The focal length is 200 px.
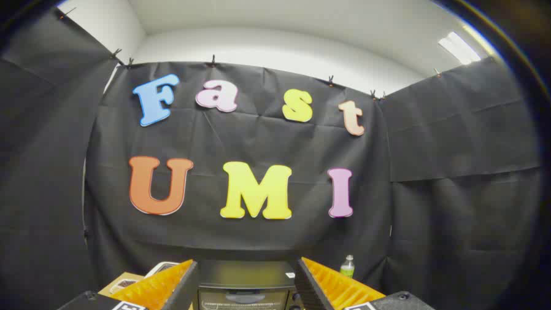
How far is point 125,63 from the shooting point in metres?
0.88

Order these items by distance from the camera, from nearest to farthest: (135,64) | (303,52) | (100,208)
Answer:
(100,208), (135,64), (303,52)

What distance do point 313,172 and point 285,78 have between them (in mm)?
703

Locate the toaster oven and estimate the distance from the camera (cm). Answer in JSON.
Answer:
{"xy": [248, 291], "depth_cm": 39.1}

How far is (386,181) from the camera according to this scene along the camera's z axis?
1.12 m

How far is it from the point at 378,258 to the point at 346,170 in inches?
26.58

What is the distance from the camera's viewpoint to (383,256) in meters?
0.96

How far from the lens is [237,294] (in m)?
0.38

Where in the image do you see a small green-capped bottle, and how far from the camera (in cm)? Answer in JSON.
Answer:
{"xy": [346, 266], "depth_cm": 64.7}

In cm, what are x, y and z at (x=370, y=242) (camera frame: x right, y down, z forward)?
(59.0, 56.0, 97.1)

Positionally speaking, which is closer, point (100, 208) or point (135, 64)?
point (100, 208)

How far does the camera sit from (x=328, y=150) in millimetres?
1101

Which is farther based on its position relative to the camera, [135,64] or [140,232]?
[135,64]

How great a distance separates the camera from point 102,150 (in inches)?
27.49

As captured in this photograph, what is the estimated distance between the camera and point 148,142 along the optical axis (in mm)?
819

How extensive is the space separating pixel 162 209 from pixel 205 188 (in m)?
0.23

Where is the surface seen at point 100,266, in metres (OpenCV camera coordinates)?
(-0.869, 0.600, 0.522)

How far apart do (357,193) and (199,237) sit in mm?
884

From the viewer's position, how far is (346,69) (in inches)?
54.84
